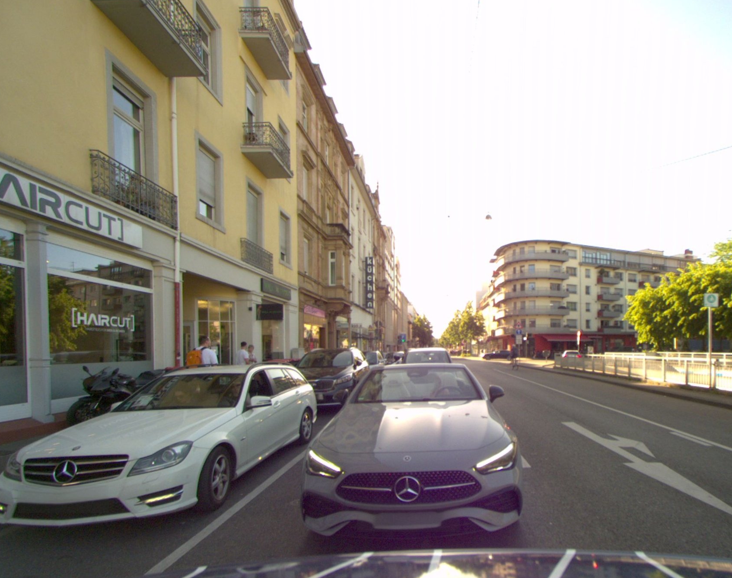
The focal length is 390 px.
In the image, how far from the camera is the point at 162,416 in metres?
5.78

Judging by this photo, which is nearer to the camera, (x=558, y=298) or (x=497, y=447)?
(x=497, y=447)

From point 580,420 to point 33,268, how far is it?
10.7m

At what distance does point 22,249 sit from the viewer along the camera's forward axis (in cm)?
794

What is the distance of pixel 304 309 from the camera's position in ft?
67.7

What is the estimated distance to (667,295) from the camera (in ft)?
90.0

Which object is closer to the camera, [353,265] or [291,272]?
[291,272]

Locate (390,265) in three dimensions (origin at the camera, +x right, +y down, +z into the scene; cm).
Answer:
(413, -344, 6086)

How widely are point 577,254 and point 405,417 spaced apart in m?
66.2

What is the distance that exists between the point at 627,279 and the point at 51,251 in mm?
74052

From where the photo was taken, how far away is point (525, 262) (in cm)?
5932

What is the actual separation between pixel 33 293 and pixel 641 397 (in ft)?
51.2

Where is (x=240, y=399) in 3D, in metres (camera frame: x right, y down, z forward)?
(-1.54, 1.41, 5.19)

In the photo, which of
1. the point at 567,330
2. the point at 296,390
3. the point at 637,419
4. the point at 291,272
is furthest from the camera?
the point at 567,330

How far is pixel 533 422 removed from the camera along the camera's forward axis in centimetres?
784

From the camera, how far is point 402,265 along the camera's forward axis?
8144cm

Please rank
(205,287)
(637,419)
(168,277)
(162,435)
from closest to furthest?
(162,435)
(637,419)
(168,277)
(205,287)

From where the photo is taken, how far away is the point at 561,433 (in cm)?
667

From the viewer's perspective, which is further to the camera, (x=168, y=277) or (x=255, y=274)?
(x=255, y=274)

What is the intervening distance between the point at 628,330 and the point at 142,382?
72233 mm

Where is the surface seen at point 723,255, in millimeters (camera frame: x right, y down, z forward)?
(37113, -3857, 35955)

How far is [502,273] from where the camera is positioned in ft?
225

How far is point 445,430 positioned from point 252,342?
1283 cm
